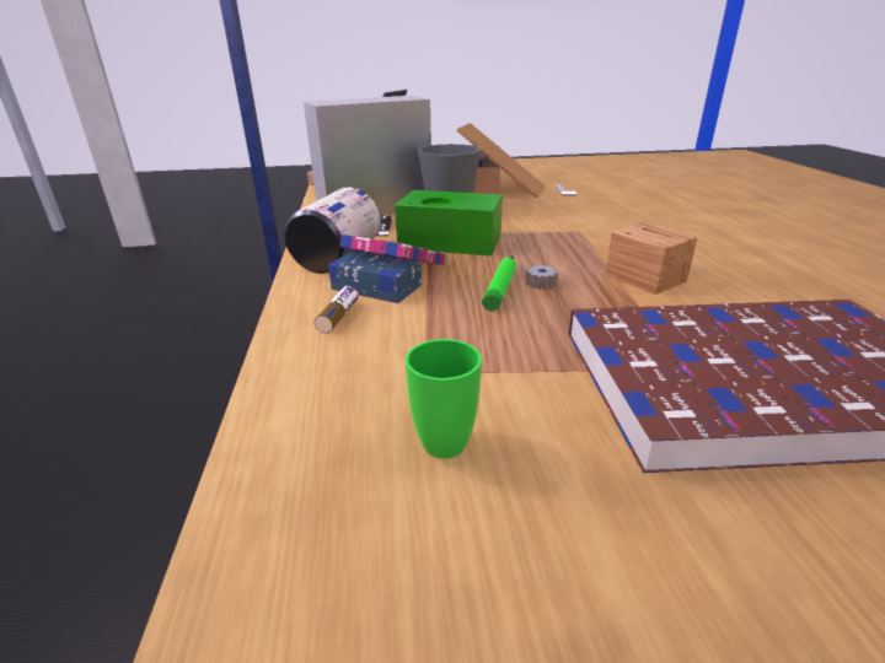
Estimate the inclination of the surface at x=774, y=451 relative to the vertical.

0 deg

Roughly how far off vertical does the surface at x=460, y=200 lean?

90 deg

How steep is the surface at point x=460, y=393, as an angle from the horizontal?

89 deg

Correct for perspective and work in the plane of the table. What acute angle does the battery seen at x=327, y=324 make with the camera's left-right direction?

77 deg

